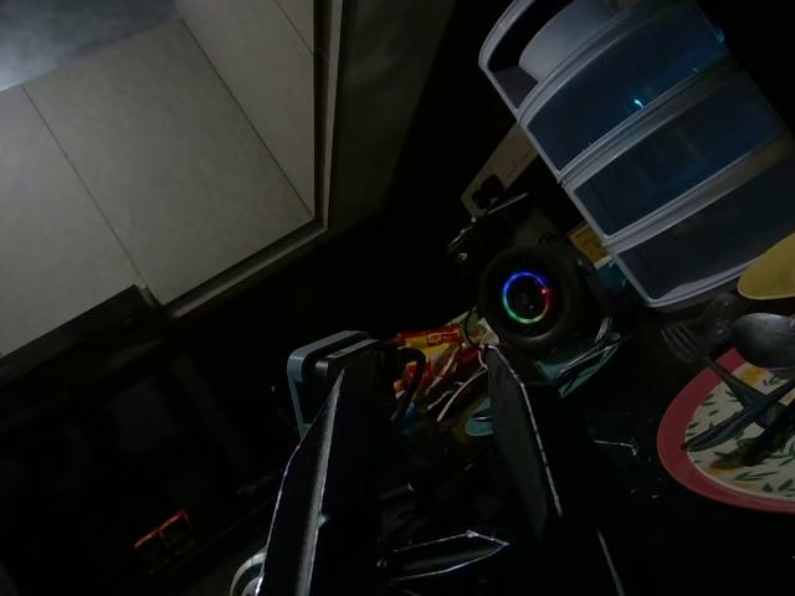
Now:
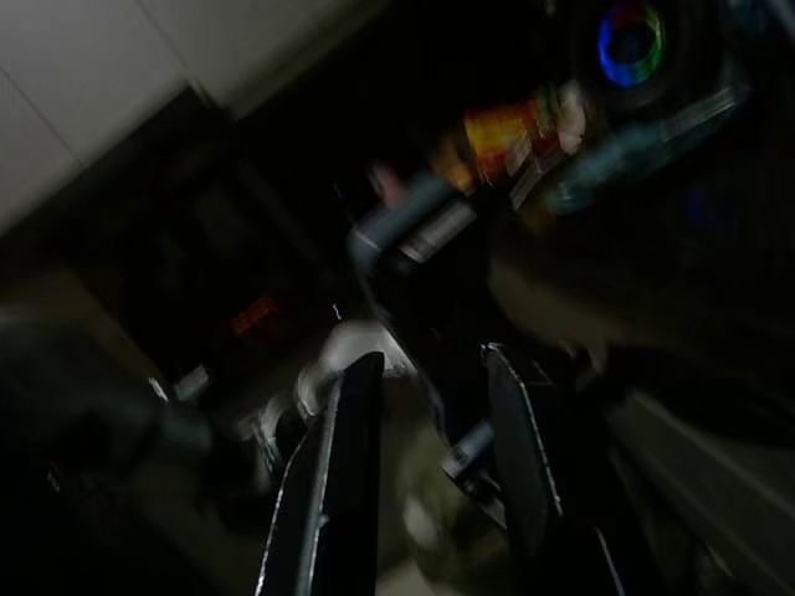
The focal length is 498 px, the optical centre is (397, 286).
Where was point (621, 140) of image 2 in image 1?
hidden
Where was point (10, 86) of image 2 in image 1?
out of view
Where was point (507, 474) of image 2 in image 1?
on the gripper
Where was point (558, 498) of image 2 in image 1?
on the gripper
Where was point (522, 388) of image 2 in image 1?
on the gripper
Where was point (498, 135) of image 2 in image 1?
[424, 348]
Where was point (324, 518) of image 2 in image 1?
on the gripper
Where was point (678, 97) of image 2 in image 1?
[568, 338]
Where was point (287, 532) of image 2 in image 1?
on the gripper
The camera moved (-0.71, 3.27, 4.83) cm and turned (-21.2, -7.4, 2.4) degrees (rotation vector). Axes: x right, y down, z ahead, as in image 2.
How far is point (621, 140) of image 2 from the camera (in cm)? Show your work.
In image 1: hidden, so can't triangulate
Depth ~ 59.2 cm
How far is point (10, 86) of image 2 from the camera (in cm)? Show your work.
In image 1: out of view, so can't triangulate
Depth ~ 104.9 cm
